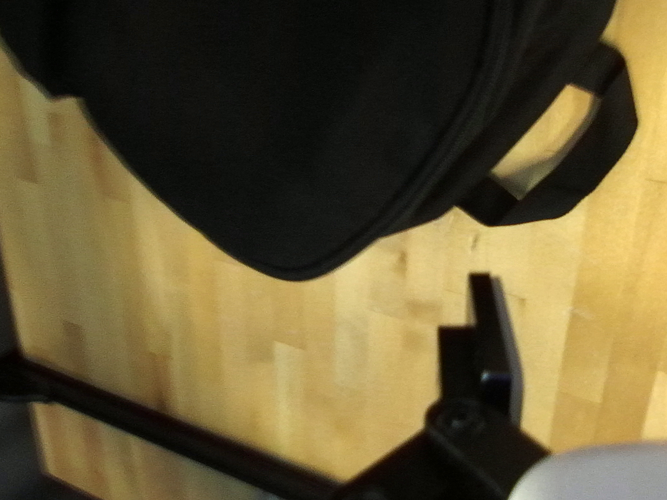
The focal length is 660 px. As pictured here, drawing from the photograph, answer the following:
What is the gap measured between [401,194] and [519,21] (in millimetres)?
92

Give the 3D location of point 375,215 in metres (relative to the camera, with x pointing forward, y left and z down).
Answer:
(0.315, -0.021, -0.017)

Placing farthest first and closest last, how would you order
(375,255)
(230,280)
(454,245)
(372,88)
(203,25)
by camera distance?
(230,280)
(375,255)
(454,245)
(203,25)
(372,88)

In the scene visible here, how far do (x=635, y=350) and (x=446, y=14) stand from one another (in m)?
0.232

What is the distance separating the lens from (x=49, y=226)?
638 mm

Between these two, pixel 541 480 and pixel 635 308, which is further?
pixel 635 308

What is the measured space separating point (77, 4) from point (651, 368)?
1.233ft

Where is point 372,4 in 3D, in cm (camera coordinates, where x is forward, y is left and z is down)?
(27.8, -1.7, -10.4)

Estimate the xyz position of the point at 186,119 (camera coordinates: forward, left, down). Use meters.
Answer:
(0.357, 0.076, -0.069)

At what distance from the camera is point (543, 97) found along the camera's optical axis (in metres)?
0.338

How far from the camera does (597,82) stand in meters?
0.331

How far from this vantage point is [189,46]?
0.338m

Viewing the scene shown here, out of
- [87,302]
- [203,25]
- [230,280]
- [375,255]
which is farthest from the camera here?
[87,302]

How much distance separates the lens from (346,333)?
48.7 cm

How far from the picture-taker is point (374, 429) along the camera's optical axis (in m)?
0.504

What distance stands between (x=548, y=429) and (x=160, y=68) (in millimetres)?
321

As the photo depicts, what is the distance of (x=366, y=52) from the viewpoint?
0.287 metres

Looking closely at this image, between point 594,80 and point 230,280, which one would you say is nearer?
point 594,80

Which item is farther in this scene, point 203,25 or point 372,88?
point 203,25

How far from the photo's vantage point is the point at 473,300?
13.0cm

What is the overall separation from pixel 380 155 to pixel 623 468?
238mm

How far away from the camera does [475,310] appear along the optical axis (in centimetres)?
12.6

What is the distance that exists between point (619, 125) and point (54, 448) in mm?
693
